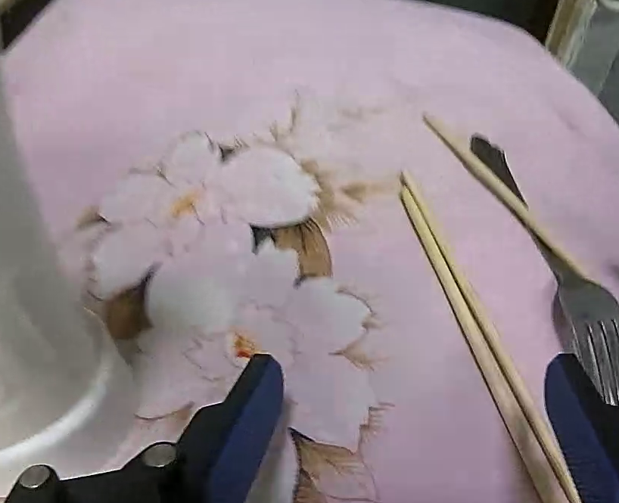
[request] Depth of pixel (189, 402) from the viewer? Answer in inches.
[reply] Relative to the camera, pixel (189, 402) sits at a depth of 5.5 inches.
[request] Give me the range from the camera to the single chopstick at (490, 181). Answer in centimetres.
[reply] From where the picture was taken, the single chopstick at (490, 181) is about 21.9 centimetres away.
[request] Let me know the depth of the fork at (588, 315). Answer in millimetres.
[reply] From where the picture was taken, the fork at (588, 315) is about 150 millimetres away.
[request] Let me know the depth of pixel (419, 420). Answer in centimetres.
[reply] Measured from the camera, pixel (419, 420) is 14.2 centimetres away.
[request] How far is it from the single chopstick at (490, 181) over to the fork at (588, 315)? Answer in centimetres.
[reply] The vector from the single chopstick at (490, 181) to the fork at (588, 315) has a length of 9.2 centimetres.
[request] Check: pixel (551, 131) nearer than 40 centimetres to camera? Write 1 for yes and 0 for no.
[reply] 1
